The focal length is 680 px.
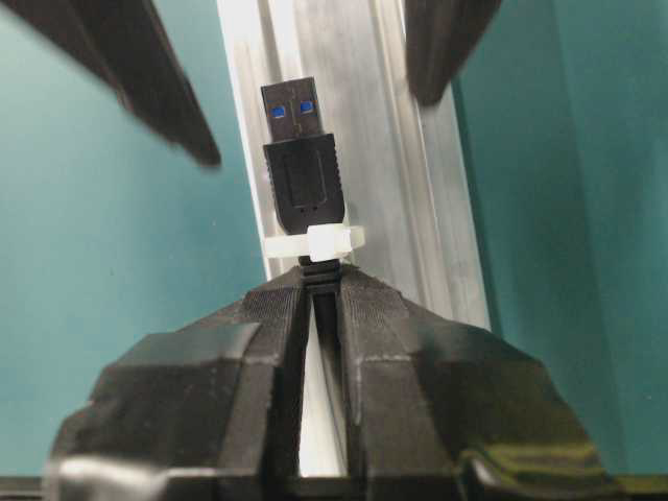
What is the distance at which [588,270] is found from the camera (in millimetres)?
215

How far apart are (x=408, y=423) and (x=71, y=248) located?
0.166m

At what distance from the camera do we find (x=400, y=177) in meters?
0.203

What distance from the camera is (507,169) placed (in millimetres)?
212

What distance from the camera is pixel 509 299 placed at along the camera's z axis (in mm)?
214

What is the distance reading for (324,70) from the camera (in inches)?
7.98

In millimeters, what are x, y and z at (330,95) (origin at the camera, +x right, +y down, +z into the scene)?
(0, -49, 203)

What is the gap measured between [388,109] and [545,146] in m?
0.051

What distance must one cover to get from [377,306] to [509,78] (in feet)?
0.395

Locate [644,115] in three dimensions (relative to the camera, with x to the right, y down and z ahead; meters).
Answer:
(0.099, -0.046, 0.213)

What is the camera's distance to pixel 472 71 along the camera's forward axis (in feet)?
0.686

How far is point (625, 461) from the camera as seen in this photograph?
8.64 inches

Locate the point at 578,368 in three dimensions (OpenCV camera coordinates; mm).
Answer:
(80, 35, 217)

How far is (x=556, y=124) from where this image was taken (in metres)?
0.212

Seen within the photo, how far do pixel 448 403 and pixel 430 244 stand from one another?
0.133 metres

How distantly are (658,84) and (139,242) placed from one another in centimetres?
16.9

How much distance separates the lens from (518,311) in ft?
0.705

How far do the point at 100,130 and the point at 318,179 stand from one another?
91 millimetres
